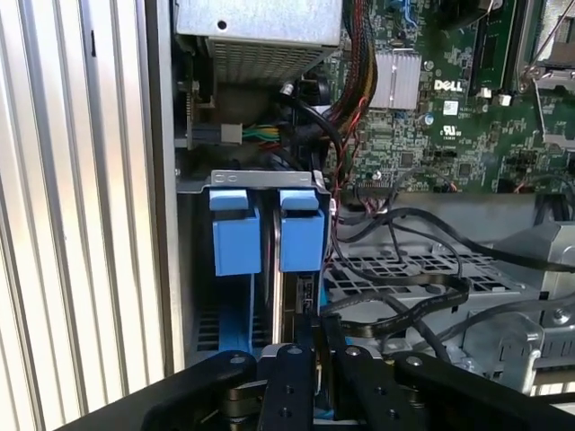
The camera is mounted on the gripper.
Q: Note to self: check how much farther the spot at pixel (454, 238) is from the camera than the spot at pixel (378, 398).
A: 25.7 centimeters
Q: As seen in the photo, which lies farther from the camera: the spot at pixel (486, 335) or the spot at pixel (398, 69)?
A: the spot at pixel (398, 69)
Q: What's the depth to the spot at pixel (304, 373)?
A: 9.2 centimeters
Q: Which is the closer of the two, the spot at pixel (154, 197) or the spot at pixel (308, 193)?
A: the spot at pixel (308, 193)
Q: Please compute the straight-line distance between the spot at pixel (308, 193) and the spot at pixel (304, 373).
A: 8.4 centimeters
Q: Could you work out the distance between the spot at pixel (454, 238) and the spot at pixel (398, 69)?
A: 16.3 centimeters
